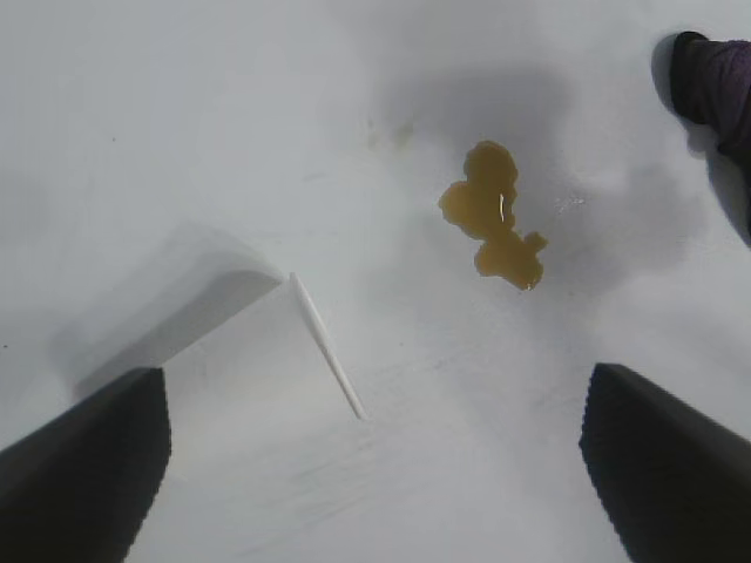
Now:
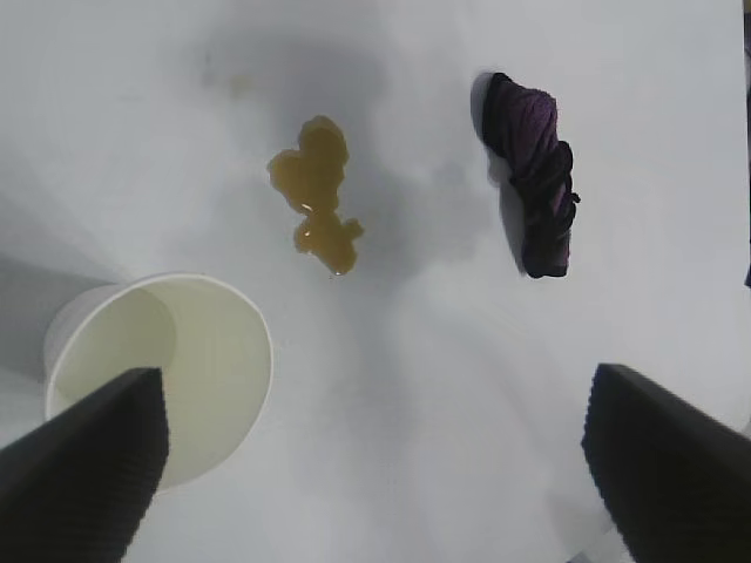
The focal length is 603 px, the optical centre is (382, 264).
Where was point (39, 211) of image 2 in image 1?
[258, 287]
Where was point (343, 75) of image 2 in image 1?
[500, 93]
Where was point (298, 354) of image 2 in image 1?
[497, 372]
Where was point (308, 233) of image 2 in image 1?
[488, 257]
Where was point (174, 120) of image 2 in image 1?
[348, 184]
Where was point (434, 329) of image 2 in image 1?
[645, 326]
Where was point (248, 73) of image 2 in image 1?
[406, 121]
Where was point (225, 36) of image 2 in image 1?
[381, 95]
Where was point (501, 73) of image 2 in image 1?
[688, 32]
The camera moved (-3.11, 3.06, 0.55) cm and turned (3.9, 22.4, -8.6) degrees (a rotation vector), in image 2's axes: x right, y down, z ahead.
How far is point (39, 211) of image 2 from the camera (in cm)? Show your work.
Match in image 1: (258, 287)
Lens distortion: small
Corrected for the turn = (258, 287) rotated by (-3.9, -22.4, 8.6) degrees = (-32, 294)
Shift in y = 294 - 211 = 83 px
Pixels from centre = 294 - 264 = 30 px
Depth = (focal length · move down - pixels from centre · move ahead) / shift = (603 · 3.06 - 30 · 0.55) / 83 = (1845.18 - 16.5) / 83 = 1828.68 / 83 = 22.0 cm
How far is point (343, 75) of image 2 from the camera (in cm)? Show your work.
Match in image 1: (500, 93)
Lens distortion: small
Corrected for the turn = (500, 93) rotated by (-3.9, -22.4, 8.6) degrees = (283, 139)
Shift in y = 139 - 75 = 64 px
Pixels from centre = 139 - 264 = -125 px
Depth = (focal length · move down - pixels from centre · move ahead) / shift = (603 · 3.06 - (-125) · 0.55) / 64 = (1845.18 - (-68.75)) / 64 = 1913.93 / 64 = 29.9 cm
